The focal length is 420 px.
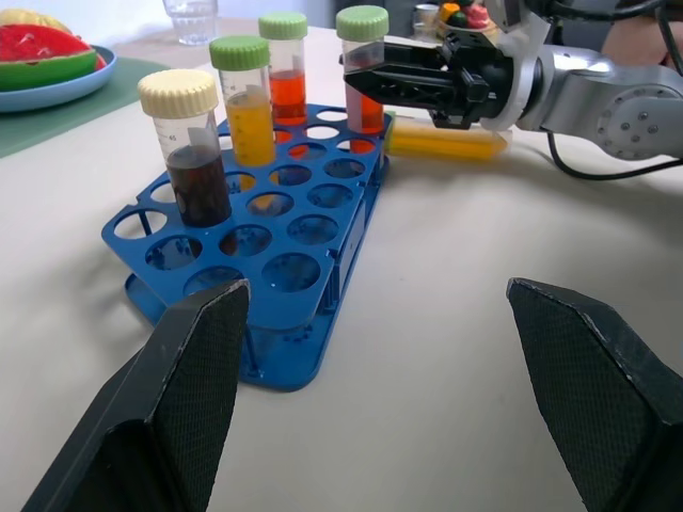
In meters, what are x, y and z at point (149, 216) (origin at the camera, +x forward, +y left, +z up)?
(0.259, 0.119, 0.025)

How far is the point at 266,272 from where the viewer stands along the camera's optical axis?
0.691ft

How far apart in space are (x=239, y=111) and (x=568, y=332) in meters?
0.239

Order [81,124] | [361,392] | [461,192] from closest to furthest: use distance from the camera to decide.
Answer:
[361,392]
[461,192]
[81,124]

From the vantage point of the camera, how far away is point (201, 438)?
71 millimetres

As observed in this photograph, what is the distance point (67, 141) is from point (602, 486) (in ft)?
1.595

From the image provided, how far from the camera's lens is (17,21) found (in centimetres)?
49.0

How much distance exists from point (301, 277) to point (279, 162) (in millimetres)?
112

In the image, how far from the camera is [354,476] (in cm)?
17.3

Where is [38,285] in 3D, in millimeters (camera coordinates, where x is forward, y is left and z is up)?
(255, 186, -18)

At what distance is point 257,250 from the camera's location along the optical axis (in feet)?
0.756

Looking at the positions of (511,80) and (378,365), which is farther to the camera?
(511,80)

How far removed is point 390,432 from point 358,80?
0.228 m

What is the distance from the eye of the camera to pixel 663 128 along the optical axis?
0.968ft

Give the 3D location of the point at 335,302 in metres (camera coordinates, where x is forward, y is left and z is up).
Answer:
(0.239, 0.004, -0.026)

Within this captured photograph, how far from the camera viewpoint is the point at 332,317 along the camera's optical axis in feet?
0.765

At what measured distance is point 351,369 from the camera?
214mm

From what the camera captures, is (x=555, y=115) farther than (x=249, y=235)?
Yes

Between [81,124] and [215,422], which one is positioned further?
[81,124]

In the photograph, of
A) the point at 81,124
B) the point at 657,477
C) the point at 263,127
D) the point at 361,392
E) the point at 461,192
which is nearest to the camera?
the point at 657,477

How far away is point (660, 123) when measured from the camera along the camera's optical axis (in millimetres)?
294

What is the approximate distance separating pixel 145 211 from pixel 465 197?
231 mm

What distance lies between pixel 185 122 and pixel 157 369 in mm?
161
